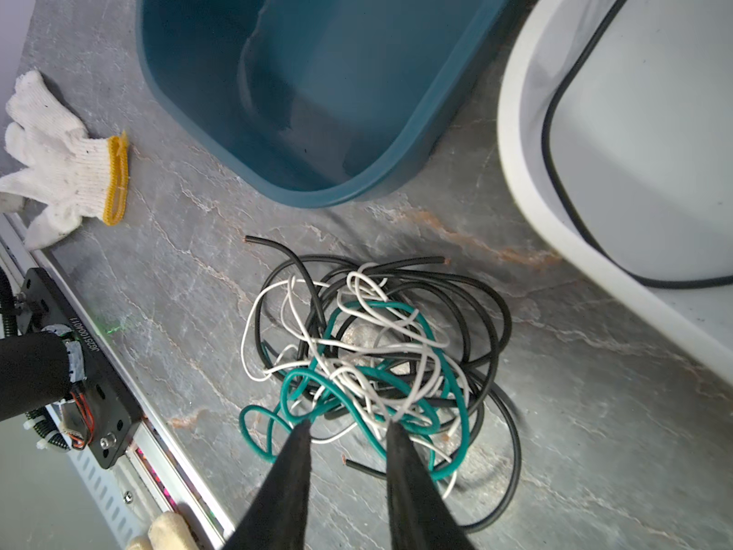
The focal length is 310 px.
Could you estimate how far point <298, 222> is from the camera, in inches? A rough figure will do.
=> Maybe 8 in.
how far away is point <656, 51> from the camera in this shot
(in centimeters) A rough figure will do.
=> Roughly 13 cm from the viewpoint.
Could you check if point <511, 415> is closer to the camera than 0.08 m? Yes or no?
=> no
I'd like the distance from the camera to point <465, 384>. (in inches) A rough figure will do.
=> Somewhere near 6 in.
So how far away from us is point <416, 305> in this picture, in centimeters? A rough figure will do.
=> Maybe 17 cm.
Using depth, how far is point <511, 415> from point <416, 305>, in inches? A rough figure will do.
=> approx 3 in
